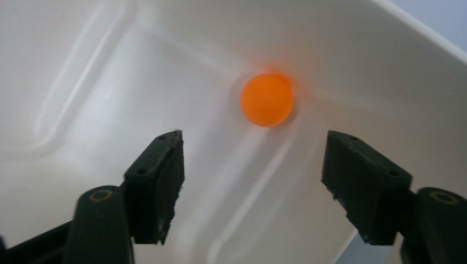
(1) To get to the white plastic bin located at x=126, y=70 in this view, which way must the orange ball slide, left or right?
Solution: left
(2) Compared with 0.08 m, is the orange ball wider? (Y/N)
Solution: N
